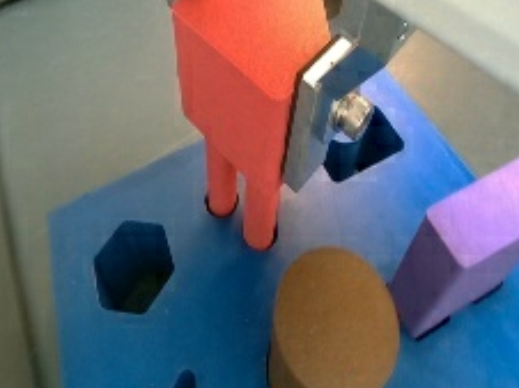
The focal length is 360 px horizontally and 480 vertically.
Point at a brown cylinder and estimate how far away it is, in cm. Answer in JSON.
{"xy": [331, 345], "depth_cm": 11.4}
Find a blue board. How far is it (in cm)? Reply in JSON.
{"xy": [79, 377], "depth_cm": 16.2}
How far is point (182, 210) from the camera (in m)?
0.20
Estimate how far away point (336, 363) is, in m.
0.11
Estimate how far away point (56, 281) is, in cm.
18.9
